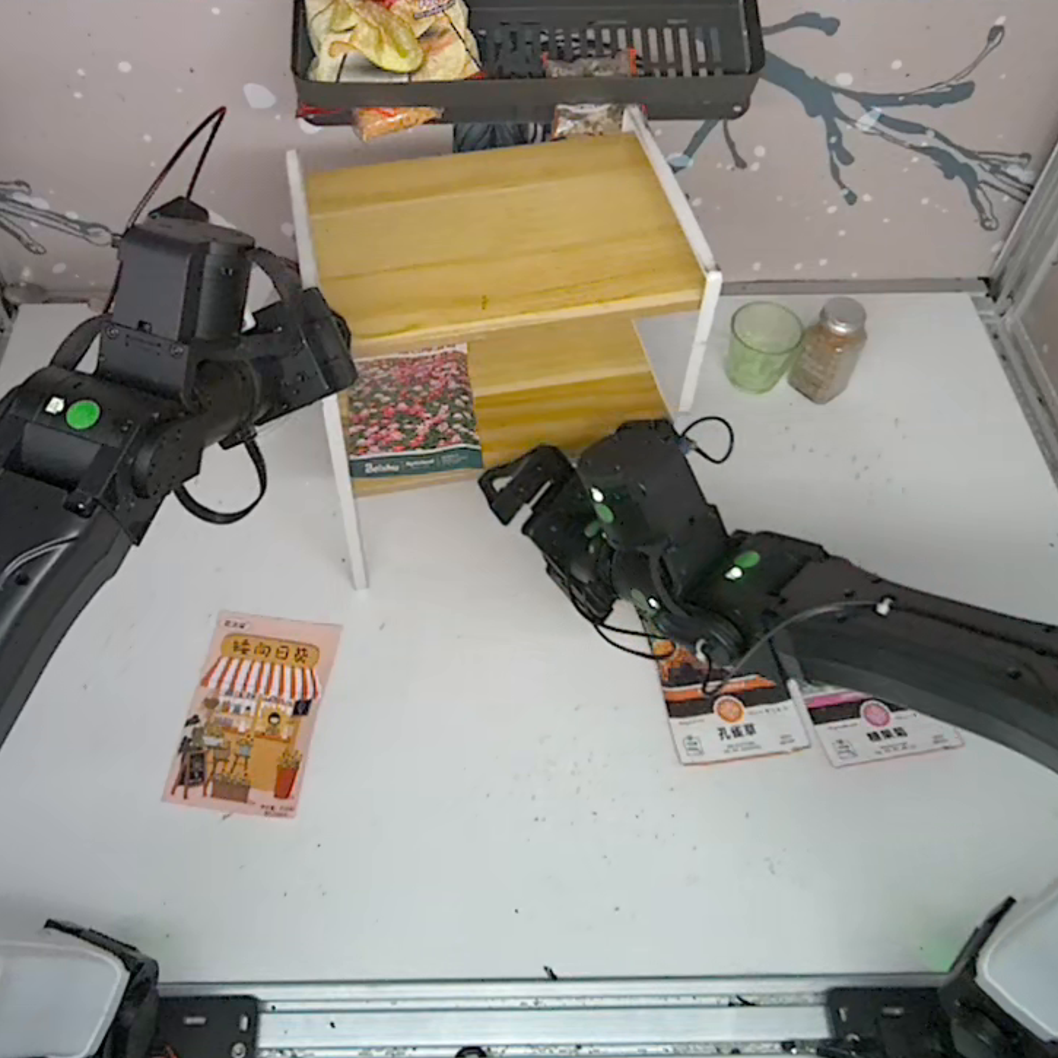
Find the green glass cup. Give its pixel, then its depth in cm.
(763, 334), 113.9 cm
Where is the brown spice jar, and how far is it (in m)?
(828, 353), 1.073 m
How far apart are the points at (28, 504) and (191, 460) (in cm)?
8.5
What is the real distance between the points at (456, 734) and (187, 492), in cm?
41.3
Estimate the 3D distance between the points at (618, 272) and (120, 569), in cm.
43.1
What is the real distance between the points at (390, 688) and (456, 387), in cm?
26.8
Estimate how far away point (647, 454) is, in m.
0.667
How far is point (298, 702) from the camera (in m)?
0.918
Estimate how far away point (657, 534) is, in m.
0.664
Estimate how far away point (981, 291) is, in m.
1.267
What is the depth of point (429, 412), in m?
0.916
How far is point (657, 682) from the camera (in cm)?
92.6
